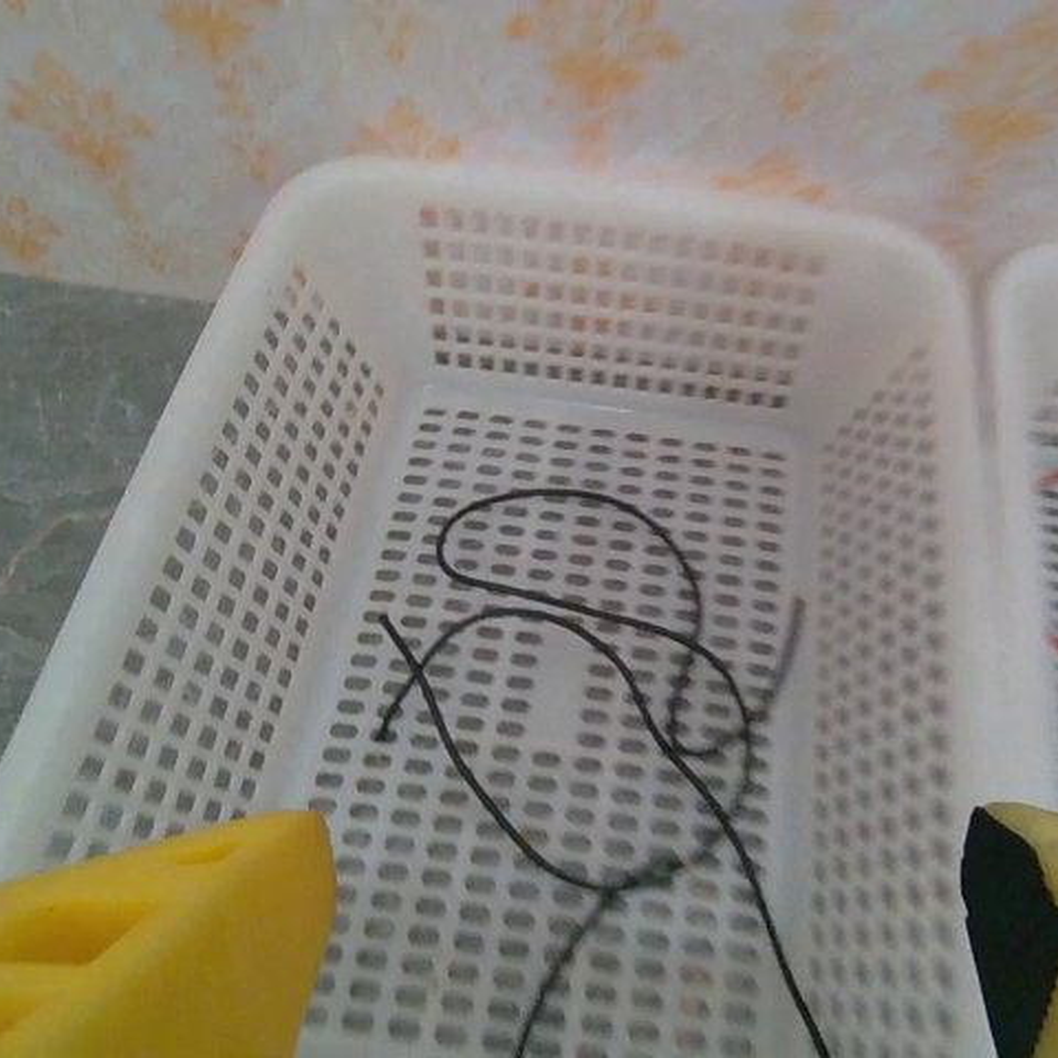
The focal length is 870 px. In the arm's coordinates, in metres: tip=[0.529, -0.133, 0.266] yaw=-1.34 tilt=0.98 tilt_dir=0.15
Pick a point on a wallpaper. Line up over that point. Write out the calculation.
Wallpaper: at (113, 137)
Spot straight below the gripper: (573, 971)
Gap right in the image ≈ -0.202 m
Gap up in the image ≈ 0.305 m
Image right, in the arm's axes = (cos(yaw), sin(yaw)) = (cos(-1.34), sin(-1.34)) = (0.229, -0.973)
Image up, in the arm's axes = (-sin(yaw), cos(yaw)) = (0.973, 0.229)
Move = gap right × image right + gap up × image up = -0.202 × (0.229, -0.973) + 0.305 × (0.973, 0.229) = (0.251, 0.266) m
Goal = tip + move = (0.529, -0.133) + (0.251, 0.266) = (0.780, 0.133) m
Distance to move = √(0.251² + 0.266²) = 0.366 m
Lined up before moving (within 0.02 m)? 0.366 ≥ 0.02, so no
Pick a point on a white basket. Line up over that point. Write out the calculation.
White basket: at (430, 340)
Spot straight below the gripper: (573, 971)
Gap right in the image ≈ -0.071 m
Gap up in the image ≈ 0.253 m
Image right, in the arm's axes = (cos(yaw), sin(yaw)) = (cos(-1.34), sin(-1.34)) = (0.229, -0.973)
Image up, in the arm's axes = (-sin(yaw), cos(yaw)) = (0.973, 0.229)
Move = gap right × image right + gap up × image up = -0.071 × (0.229, -0.973) + 0.253 × (0.973, 0.229) = (0.230, 0.127) m
Goal = tip + move = (0.529, -0.133) + (0.230, 0.127) = (0.759, -0.006) m
Distance to move = √(0.230² + 0.127²) = 0.263 m
Lined up before moving (within 0.02 m)? 0.263 ≥ 0.02, so no
